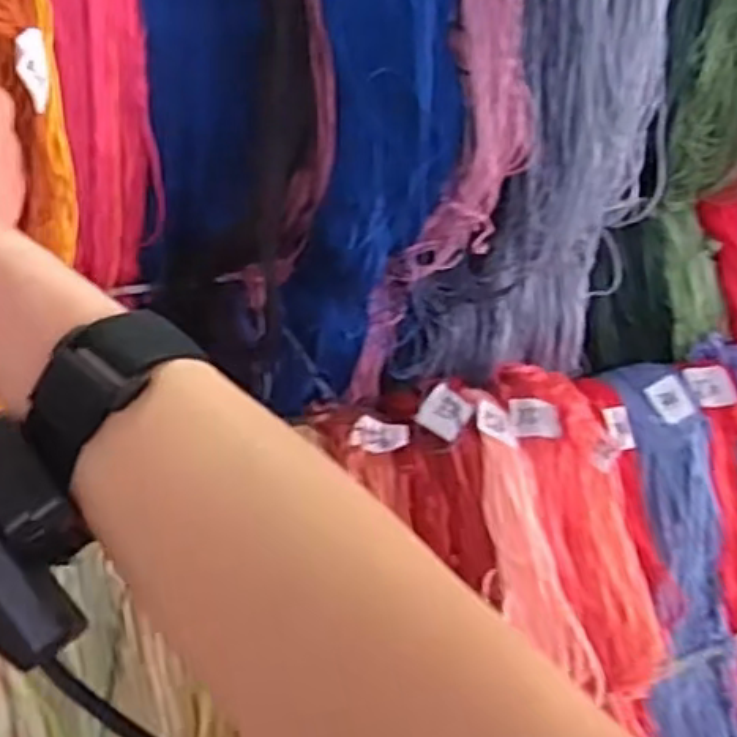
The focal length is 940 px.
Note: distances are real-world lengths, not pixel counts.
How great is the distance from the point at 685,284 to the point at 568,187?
0.475ft

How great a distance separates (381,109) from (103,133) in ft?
0.420

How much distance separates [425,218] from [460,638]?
0.272 metres

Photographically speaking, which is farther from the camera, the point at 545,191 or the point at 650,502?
the point at 650,502

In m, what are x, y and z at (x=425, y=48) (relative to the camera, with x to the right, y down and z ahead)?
(0.026, -0.147, 0.421)

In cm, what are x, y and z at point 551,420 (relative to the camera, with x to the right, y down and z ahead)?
(9.3, 2.6, 50.2)

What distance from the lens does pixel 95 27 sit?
1.204ft

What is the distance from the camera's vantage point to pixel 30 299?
0.845ft

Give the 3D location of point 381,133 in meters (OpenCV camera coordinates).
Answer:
(0.006, -0.109, 0.428)

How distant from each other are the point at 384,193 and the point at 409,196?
13 mm

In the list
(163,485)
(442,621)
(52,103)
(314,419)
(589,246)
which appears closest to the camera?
(442,621)

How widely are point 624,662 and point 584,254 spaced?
0.215 meters

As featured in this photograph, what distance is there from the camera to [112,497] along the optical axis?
23.9 cm

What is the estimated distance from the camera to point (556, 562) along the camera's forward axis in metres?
0.499

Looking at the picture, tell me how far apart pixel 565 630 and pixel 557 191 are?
0.723 feet

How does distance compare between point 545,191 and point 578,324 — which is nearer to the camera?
point 545,191

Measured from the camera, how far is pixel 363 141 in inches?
16.83

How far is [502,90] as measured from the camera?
0.444 metres

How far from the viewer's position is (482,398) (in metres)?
0.497

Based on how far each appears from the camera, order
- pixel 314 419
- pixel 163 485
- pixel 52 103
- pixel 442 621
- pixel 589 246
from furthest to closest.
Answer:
pixel 589 246, pixel 314 419, pixel 52 103, pixel 163 485, pixel 442 621

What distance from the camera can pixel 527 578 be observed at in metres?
0.488

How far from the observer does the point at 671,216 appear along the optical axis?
0.586m

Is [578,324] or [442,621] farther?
[578,324]
